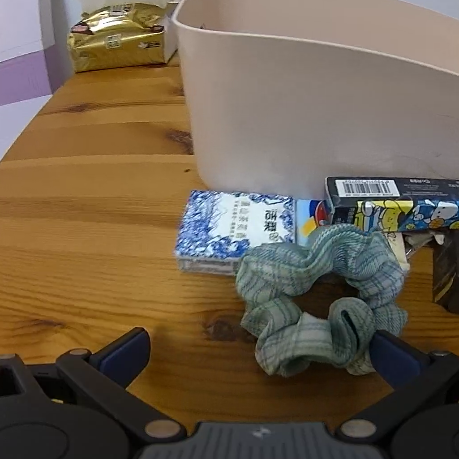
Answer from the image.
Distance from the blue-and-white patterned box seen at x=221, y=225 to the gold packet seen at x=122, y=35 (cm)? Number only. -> 31.6
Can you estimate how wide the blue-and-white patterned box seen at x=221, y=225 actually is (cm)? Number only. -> 6.2
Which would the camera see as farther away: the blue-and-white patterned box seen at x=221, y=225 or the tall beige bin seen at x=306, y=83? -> blue-and-white patterned box
